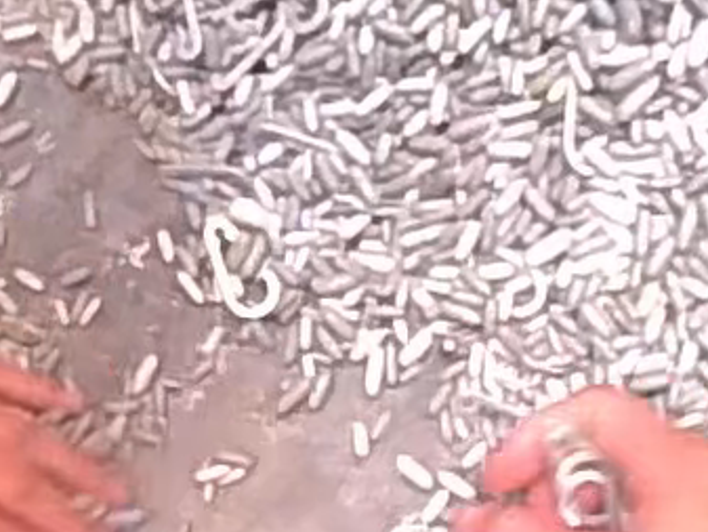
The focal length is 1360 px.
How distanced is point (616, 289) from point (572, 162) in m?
0.040

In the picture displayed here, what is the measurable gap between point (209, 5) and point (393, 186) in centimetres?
8.3

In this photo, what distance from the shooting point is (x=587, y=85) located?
404 mm

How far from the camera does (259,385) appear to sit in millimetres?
444

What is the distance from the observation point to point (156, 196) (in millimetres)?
463

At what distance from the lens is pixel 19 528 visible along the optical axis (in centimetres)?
39.8

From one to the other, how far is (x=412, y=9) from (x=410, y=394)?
121mm

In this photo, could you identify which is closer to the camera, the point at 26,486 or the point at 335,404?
the point at 26,486

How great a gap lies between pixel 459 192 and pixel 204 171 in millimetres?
88

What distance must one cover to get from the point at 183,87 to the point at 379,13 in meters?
0.072

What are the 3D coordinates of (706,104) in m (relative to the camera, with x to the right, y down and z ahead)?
(0.100, -0.046, 0.401)

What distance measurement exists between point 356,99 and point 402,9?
0.102 feet

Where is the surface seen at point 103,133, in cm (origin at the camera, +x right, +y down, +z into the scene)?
(-8.7, -4.6, 47.5)

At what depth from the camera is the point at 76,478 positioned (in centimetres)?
42.4

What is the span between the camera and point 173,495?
0.438 metres

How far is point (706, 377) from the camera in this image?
42.0 cm

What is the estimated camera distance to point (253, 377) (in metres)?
0.445

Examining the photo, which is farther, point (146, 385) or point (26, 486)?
point (146, 385)

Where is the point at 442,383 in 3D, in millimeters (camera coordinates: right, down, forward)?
(28, 38, 438)

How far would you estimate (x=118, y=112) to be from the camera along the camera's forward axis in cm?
47.2
